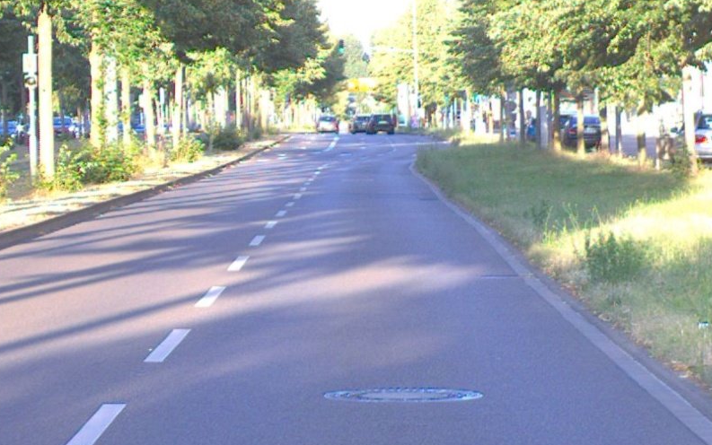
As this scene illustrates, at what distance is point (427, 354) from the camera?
20.2 m

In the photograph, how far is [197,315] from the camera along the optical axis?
2446cm

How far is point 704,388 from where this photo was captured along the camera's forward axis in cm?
1703

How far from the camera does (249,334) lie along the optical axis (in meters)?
22.3

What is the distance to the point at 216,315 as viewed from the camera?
80.2ft

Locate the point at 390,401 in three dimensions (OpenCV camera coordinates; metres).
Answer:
(0.18, 0.96, 16.68)

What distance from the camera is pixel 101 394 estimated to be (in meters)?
17.3

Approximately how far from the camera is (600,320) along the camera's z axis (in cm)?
2374

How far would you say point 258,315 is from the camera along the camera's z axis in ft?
80.5

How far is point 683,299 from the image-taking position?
2333 centimetres
